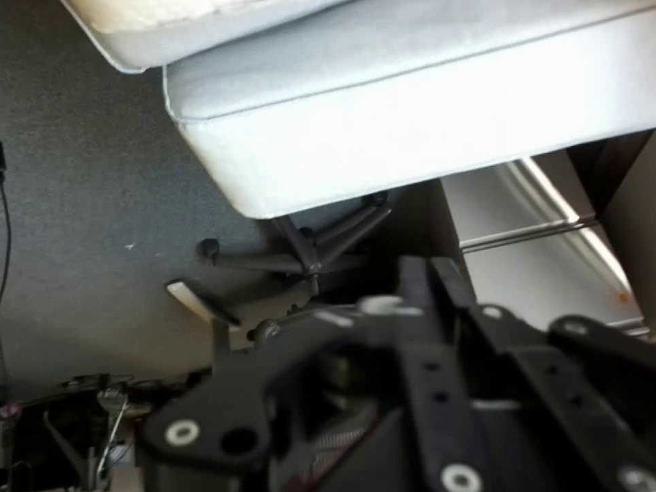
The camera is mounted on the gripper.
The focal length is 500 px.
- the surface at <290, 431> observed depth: 4.1 inches
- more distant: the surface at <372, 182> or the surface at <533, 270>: the surface at <533, 270>
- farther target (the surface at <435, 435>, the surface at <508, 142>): the surface at <508, 142>
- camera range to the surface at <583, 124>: 27.0 inches
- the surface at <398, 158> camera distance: 26.7 inches
